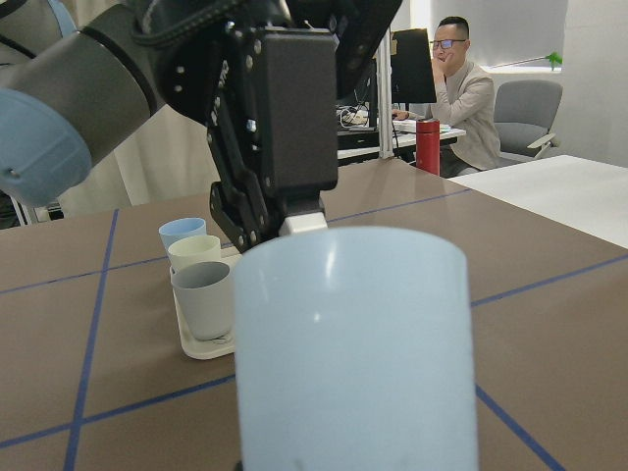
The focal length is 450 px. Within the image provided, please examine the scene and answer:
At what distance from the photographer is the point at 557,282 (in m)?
0.642

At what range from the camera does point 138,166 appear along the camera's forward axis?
5.592 feet

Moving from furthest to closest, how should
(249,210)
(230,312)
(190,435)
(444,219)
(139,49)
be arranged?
(444,219) → (230,312) → (190,435) → (139,49) → (249,210)

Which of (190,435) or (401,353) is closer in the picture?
(401,353)

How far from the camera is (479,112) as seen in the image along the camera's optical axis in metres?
2.370

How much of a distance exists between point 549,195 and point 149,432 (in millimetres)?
1173

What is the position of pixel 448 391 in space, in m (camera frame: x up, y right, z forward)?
(-0.044, 0.037, 0.127)

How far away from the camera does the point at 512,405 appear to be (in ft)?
1.446

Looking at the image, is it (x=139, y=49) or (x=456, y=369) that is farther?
(x=139, y=49)

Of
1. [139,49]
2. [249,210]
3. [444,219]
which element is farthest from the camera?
[444,219]

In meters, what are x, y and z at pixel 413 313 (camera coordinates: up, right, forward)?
(-0.022, 0.027, 0.125)

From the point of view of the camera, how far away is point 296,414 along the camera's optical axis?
12.4 cm

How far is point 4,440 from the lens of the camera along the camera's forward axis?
46.4cm

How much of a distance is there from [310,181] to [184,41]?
9.0cm

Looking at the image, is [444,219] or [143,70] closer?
[143,70]

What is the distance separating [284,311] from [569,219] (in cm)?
114.2

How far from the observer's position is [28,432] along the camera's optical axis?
47.2 centimetres

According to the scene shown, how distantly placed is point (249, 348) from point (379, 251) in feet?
0.160

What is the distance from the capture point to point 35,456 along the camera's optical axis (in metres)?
0.441

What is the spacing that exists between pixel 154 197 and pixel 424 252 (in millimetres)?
1777

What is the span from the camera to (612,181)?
1.314 m

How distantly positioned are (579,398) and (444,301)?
40.4 centimetres

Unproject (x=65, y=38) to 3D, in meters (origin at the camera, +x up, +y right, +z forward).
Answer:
(0.116, -0.149, 0.269)
